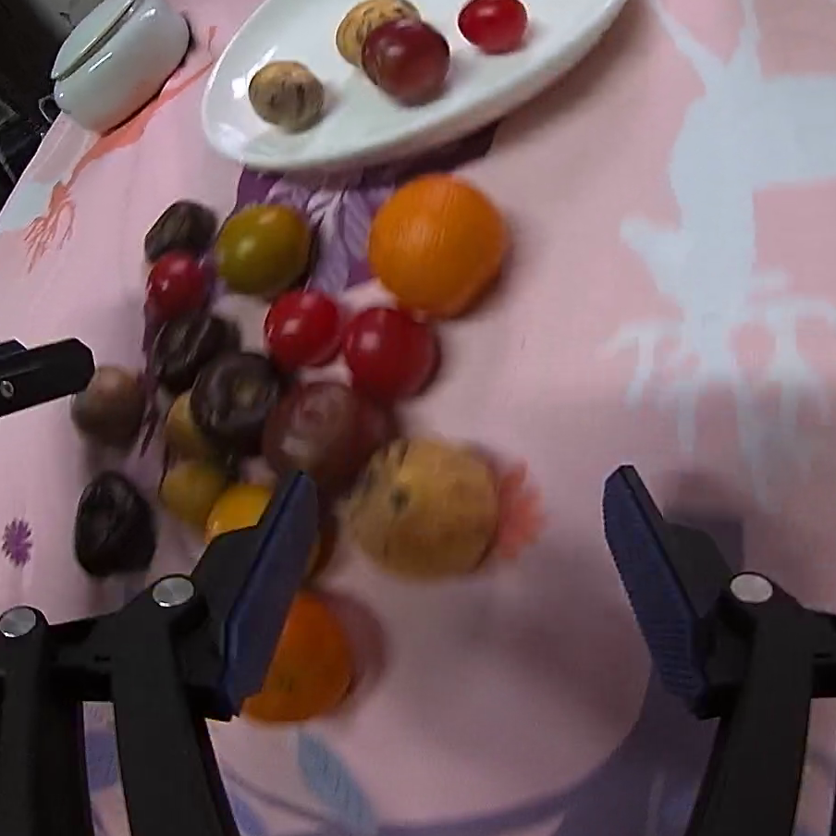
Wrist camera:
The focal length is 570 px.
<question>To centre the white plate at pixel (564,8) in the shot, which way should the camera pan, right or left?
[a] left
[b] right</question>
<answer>[b] right</answer>
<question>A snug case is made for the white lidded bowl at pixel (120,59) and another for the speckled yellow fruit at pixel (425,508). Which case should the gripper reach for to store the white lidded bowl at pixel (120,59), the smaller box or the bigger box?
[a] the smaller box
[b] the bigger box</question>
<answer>[b] the bigger box</answer>
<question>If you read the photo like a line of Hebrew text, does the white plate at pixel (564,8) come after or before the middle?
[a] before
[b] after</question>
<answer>[a] before</answer>
